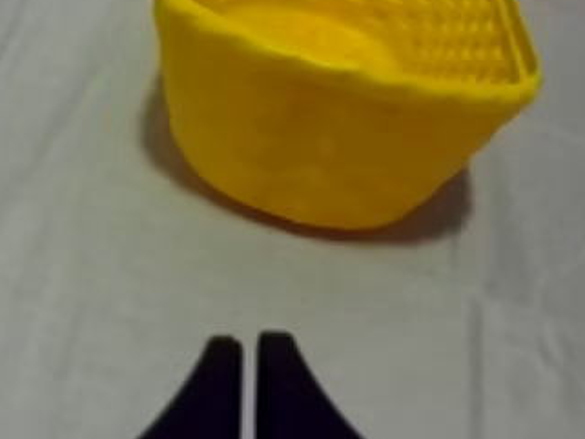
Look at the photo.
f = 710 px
1. What depth does the camera see the surface at (59, 223) at?
12.4 inches
2. In this picture, how far from the camera is the surface at (319, 261)?
13.4 inches
3. Okay, the surface at (534, 365) versus the surface at (64, 39): which one's closer to the camera?
The surface at (534, 365)
4. dist the surface at (221, 106) to the surface at (345, 133)?
2.1 inches
5. How far off is the surface at (584, 97) from whoever took this picture?
20.2 inches
6. Estimate the distance between the camera and the surface at (345, 133).
11.5 inches
